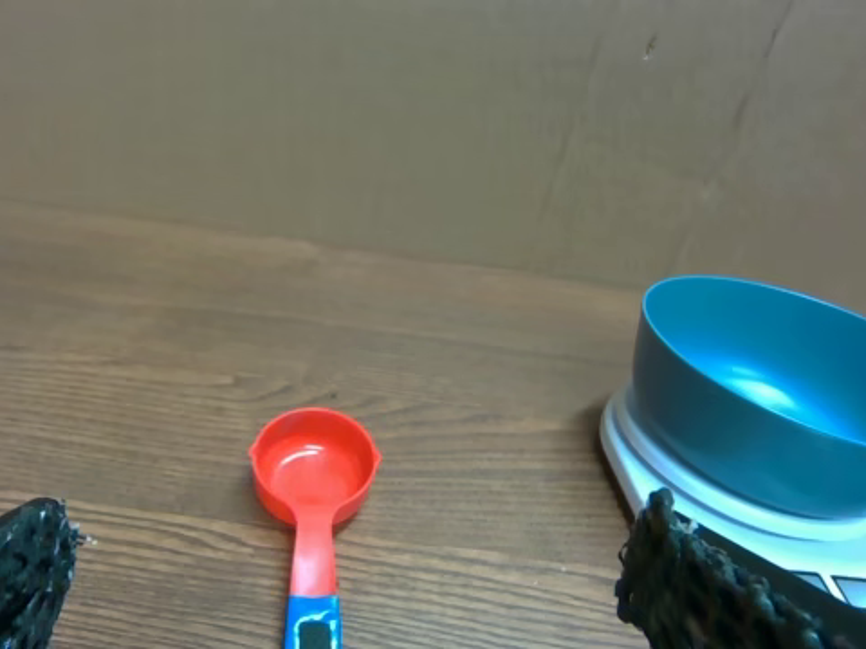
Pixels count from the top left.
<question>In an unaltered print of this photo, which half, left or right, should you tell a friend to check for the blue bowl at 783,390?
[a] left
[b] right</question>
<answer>b</answer>
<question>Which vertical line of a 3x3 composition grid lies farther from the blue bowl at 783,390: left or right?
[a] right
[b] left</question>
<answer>b</answer>
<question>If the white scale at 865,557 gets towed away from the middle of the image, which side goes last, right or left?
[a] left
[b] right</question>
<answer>a</answer>
